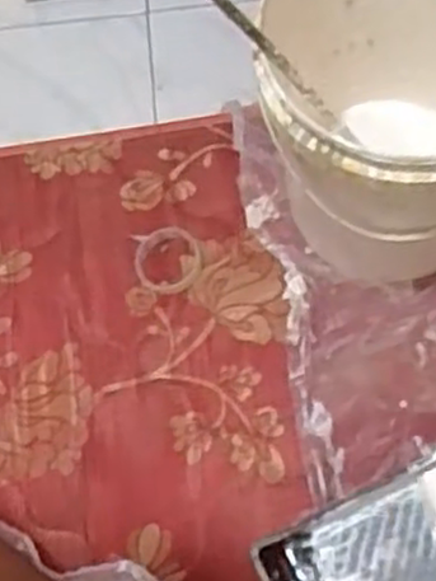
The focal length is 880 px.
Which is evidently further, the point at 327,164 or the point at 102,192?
the point at 102,192

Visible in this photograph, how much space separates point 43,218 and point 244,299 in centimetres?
29.1

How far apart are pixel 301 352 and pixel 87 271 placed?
0.977 ft

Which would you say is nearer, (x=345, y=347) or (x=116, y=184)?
(x=345, y=347)

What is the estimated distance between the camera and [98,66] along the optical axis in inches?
69.49

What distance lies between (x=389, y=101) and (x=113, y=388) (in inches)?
20.41

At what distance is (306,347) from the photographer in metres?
1.071

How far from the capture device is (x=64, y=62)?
1.768 metres

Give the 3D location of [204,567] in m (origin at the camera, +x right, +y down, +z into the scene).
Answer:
(-0.015, 0.324, 1.049)

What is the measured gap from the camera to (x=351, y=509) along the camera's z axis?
0.977m

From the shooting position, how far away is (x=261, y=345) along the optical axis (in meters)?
1.093

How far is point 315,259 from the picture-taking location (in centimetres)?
112.2

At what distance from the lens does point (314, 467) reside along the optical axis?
101.3 cm

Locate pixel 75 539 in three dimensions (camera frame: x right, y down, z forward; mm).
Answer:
(-167, 294, 1068)

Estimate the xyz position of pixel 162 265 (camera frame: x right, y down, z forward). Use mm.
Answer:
(-71, -33, 1136)

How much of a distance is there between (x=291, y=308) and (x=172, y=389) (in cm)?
18.1

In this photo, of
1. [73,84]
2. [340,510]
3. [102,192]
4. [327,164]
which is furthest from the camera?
[73,84]

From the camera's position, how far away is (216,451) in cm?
105.7

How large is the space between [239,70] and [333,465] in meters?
0.965

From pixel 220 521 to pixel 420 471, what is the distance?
0.248 m

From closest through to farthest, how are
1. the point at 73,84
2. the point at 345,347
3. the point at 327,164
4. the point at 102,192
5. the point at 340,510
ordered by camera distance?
the point at 327,164 → the point at 340,510 → the point at 345,347 → the point at 102,192 → the point at 73,84

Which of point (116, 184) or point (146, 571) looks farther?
point (116, 184)

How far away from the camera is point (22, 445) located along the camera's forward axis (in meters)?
1.095
